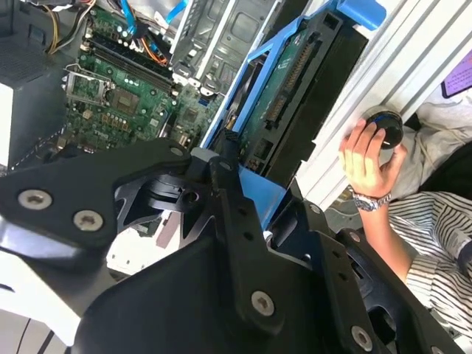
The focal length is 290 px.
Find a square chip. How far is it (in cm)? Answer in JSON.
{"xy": [125, 101], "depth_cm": 49.7}
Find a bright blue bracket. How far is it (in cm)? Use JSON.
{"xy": [366, 12], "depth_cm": 11.4}
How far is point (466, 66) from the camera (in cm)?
57.5
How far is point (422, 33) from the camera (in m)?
0.435
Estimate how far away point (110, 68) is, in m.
0.467
